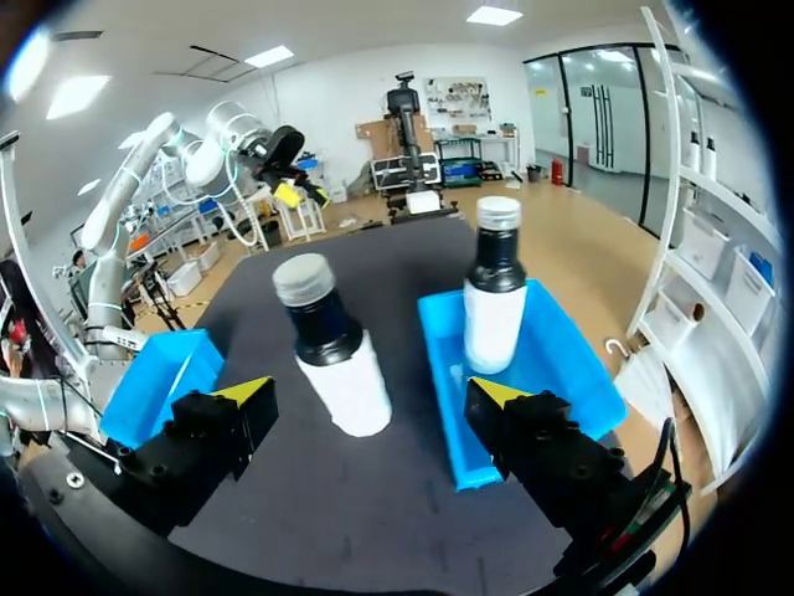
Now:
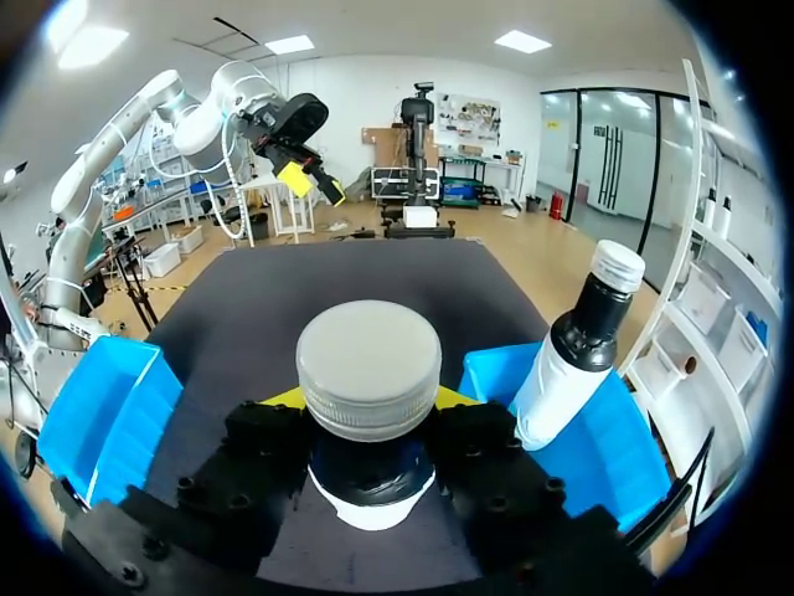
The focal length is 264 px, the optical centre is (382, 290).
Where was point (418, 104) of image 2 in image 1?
[402, 95]
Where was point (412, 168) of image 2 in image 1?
[407, 156]
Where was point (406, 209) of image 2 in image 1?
[409, 196]
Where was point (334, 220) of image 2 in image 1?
[342, 217]
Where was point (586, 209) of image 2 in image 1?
[589, 171]
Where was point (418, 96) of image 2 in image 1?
[401, 86]
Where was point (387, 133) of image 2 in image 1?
[380, 125]
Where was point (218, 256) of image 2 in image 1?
[238, 264]
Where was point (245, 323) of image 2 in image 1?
[268, 309]
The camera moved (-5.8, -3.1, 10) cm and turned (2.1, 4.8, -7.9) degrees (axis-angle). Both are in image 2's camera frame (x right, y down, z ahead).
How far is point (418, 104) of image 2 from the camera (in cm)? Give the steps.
In image 1: (402, 95)
Lens distortion: too large to triangulate
Estimated depth ≈ 191.8 cm
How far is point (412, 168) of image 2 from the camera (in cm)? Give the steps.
In image 1: (407, 156)
Lens distortion: too large to triangulate
Estimated depth ≈ 225.1 cm
